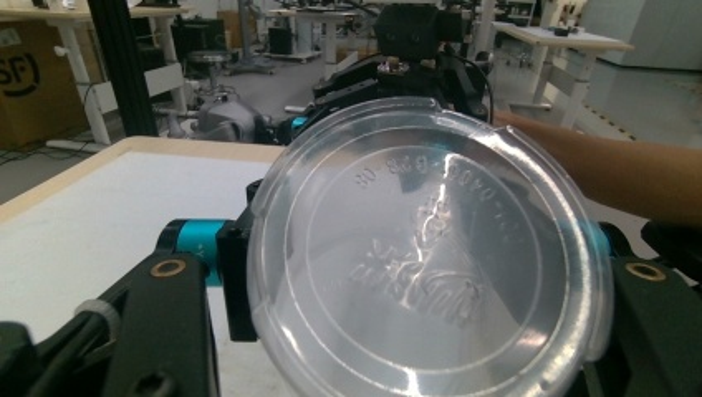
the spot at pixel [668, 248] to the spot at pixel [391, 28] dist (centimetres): 35.6
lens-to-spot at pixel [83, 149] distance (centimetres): 199.5
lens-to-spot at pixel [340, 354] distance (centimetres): 6.6
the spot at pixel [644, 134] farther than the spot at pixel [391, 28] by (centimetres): 240.5
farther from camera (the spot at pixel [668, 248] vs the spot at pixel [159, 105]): spot at pixel [159, 105]
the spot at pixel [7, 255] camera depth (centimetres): 35.9
